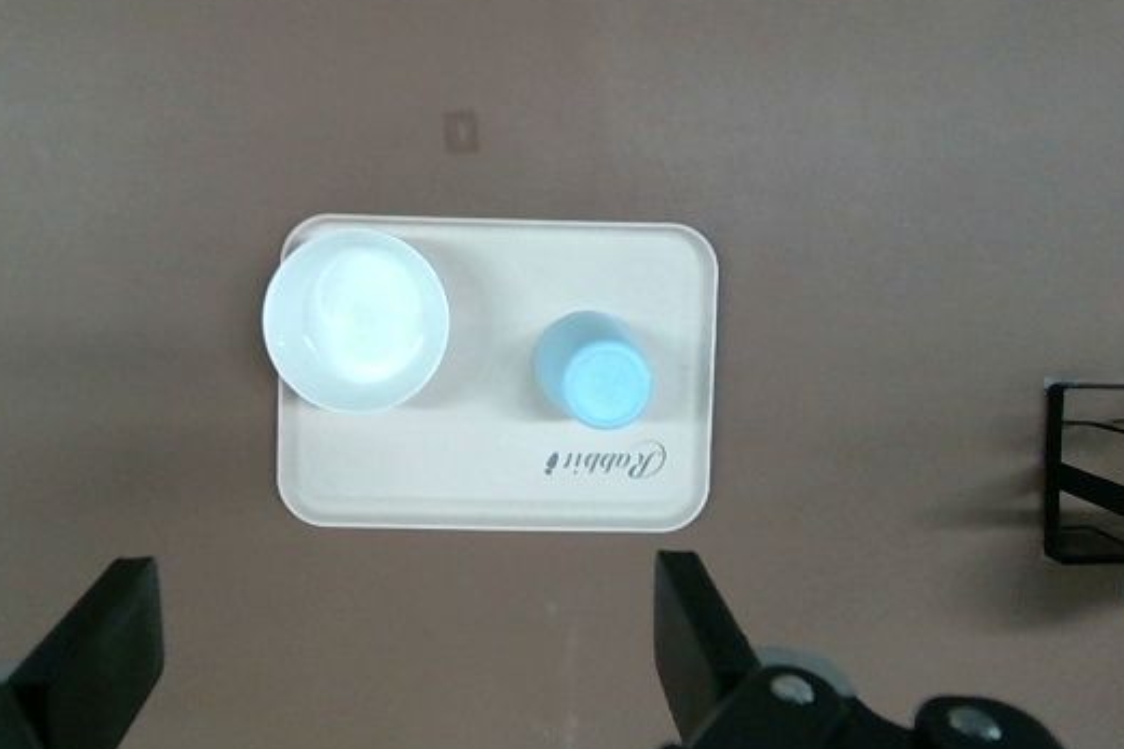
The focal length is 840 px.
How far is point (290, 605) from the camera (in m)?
0.598
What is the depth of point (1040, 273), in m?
0.601
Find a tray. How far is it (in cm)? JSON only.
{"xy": [473, 454], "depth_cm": 59.6}
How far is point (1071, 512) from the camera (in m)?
0.602
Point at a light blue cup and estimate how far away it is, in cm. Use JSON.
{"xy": [594, 374], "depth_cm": 51.2}
